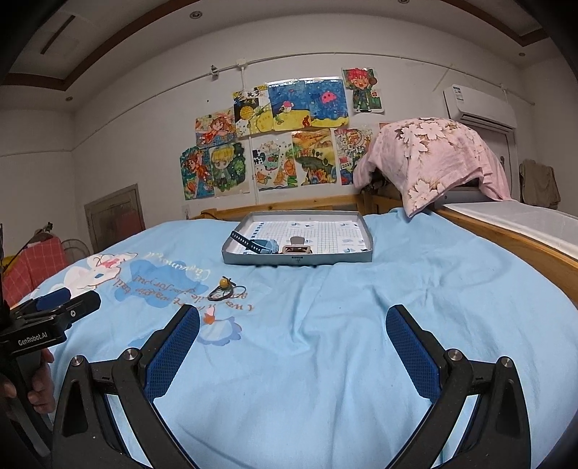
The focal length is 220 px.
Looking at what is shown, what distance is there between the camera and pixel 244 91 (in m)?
1.239

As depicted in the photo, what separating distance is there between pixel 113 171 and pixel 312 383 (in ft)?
7.272

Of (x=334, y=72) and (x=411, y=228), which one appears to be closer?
(x=411, y=228)

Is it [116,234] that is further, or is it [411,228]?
[116,234]

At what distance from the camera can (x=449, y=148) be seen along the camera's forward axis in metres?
0.555

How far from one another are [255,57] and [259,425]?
5.913 feet

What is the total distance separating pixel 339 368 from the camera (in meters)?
0.193

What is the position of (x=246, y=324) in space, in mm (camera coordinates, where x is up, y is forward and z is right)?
(-102, 262, -55)

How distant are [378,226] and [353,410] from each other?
51.2cm

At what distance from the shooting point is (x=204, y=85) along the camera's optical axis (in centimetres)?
123.3

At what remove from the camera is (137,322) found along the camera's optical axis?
0.274 metres

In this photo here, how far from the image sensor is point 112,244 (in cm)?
166.0

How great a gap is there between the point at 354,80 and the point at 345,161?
1.965ft

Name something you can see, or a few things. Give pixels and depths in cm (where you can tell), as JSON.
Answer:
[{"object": "pink flowered cloth", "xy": [433, 158], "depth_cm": 56.2}, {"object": "dark watch strap", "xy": [245, 242], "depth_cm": 48.0}, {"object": "amber bead", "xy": [224, 281], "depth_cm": 41.0}, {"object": "wooden bed rail", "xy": [512, 245]}, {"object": "grey tray", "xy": [333, 257], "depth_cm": 46.6}]

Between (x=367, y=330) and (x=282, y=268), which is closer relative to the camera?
(x=367, y=330)

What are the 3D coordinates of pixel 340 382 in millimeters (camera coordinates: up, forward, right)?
(-131, 176, 46)

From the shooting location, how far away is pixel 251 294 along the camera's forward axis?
1.244ft

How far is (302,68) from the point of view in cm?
116.6
